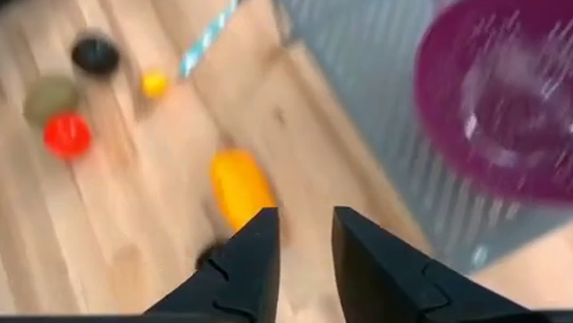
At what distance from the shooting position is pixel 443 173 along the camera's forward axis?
12.42 inches

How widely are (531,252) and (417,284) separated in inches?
16.37

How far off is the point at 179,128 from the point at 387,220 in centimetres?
26.5

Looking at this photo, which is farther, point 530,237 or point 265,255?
point 530,237

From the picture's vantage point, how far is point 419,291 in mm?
65

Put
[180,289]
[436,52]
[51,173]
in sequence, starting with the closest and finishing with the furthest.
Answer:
[180,289] → [436,52] → [51,173]

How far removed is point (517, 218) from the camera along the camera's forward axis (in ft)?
0.980

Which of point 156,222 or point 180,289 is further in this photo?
point 156,222

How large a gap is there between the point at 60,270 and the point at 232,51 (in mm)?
333

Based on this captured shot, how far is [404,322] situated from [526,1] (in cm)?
29.2

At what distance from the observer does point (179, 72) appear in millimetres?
533

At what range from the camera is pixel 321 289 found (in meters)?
0.439

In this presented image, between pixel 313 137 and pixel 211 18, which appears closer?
pixel 313 137

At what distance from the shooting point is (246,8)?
21.26 inches

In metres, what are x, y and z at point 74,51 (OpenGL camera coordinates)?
(-0.263, 0.136, -0.517)

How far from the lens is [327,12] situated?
0.367 metres

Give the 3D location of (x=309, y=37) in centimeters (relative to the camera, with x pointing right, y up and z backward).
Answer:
(1.9, 10.6, -36.4)

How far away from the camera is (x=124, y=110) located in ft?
1.745

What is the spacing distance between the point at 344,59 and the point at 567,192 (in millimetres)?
185

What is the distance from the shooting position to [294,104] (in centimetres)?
49.5

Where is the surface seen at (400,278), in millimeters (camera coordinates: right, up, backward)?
(18, -19, -69)

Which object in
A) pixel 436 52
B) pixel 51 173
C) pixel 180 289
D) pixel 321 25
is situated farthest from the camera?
pixel 51 173

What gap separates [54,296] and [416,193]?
42.3cm
